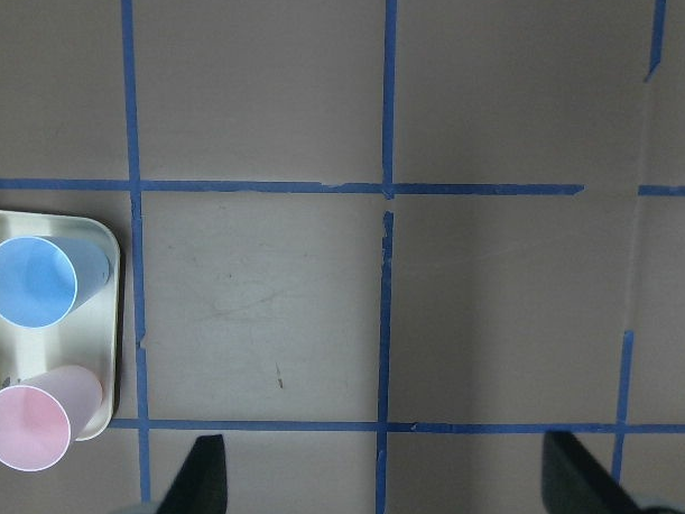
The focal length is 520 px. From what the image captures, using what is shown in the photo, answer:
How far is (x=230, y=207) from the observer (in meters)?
0.494

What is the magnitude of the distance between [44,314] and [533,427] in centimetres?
47.1

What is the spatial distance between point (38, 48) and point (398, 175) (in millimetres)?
350

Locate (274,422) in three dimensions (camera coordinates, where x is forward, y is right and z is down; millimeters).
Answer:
(525, -69, 167)

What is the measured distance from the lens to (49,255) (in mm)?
479

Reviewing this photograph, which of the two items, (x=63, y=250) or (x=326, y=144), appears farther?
(x=326, y=144)

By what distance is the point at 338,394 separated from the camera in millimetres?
521

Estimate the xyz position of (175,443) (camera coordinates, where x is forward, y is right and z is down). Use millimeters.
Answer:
(528, -170, 190)

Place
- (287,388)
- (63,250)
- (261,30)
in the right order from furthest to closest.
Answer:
(287,388)
(261,30)
(63,250)

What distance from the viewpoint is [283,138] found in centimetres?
48.5

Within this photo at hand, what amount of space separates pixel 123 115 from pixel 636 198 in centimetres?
48.8

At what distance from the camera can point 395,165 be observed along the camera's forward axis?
0.489 m

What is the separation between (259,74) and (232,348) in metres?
0.262

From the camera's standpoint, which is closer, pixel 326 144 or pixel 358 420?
pixel 326 144

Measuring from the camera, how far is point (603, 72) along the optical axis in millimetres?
478

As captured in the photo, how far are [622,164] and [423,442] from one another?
33.2cm

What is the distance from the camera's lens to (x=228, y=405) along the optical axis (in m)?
0.523

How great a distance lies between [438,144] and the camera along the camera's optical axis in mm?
486

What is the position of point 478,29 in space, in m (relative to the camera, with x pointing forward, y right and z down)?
(0.472, 0.123, -0.206)

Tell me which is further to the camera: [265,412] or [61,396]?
[265,412]

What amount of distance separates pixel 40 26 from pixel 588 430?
652mm

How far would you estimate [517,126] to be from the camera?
1.589ft

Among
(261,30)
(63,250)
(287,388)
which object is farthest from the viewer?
(287,388)
